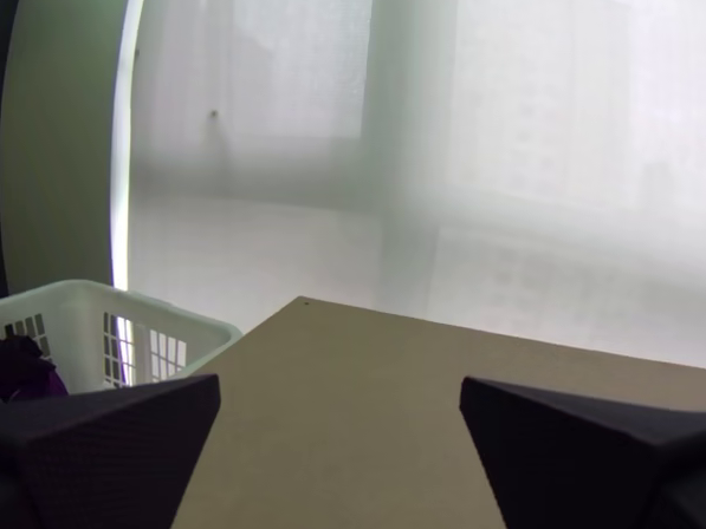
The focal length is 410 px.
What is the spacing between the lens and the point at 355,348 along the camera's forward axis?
0.46m

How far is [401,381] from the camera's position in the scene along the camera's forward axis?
0.40m

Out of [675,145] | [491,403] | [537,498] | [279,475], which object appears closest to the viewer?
[537,498]

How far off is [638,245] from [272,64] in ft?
2.09

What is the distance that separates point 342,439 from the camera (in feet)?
0.99

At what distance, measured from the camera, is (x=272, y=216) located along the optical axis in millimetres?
647

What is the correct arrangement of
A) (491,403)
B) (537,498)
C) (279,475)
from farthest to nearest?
(279,475) > (491,403) > (537,498)

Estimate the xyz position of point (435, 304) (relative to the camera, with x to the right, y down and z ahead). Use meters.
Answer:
(0.127, 0.060, 0.616)

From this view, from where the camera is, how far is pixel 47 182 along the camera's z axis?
757 mm

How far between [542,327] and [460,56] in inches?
16.74

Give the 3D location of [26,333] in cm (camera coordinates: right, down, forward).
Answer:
(-53.2, 10.6, 50.3)

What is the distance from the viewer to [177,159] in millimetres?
666

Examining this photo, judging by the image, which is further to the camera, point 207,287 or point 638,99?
point 207,287

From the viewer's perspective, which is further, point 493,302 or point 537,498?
point 493,302

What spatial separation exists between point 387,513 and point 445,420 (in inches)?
4.88

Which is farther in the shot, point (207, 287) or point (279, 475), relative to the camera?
point (207, 287)

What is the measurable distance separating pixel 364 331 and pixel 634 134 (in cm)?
49.8

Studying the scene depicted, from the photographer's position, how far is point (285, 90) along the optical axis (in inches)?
23.48

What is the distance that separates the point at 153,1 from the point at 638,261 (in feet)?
3.19

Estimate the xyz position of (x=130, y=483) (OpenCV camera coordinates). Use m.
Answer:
(-0.041, 0.040, 0.059)

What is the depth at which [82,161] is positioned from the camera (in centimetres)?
71.5

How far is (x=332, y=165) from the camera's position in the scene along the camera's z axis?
1.993 feet

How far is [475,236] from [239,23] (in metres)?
0.52
